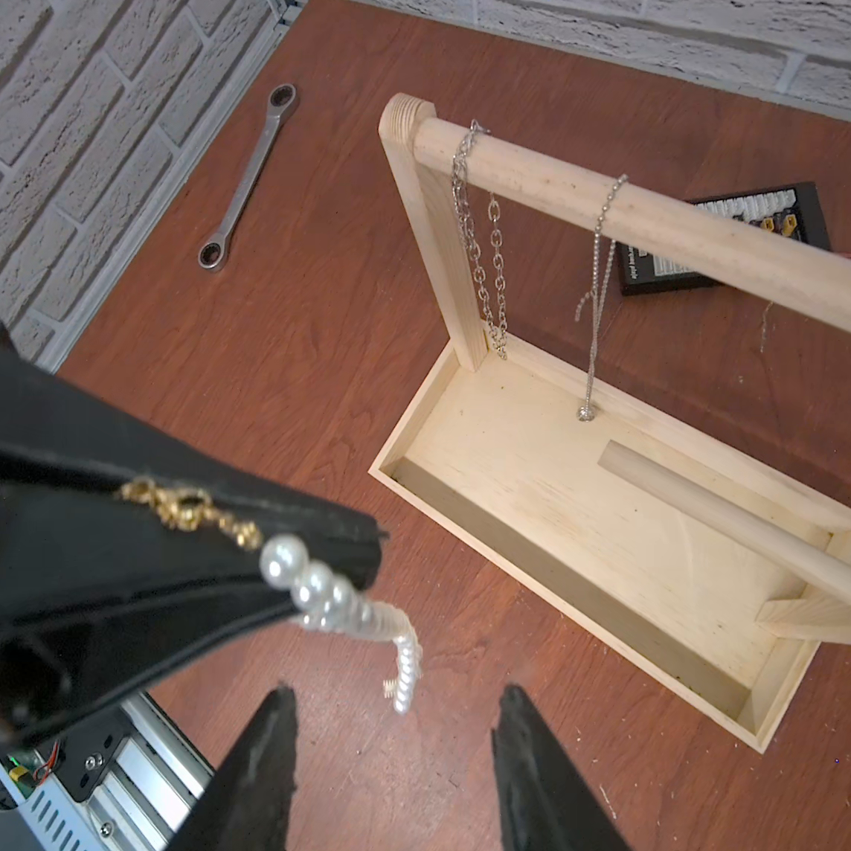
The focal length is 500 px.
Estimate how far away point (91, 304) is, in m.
0.622
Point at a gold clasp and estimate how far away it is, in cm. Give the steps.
Pixel: (188, 506)
Edge pixels: (119, 489), (260, 531)
Apparent size = sqrt((260 - 119)^2 + (531 - 489)^2) = 147 px
Real size ≈ 2.3 cm
Distance = focal length * real size / apparent size = 500 * 2.3 / 147 = 7.8 cm
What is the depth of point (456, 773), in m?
0.366
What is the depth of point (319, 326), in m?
0.492
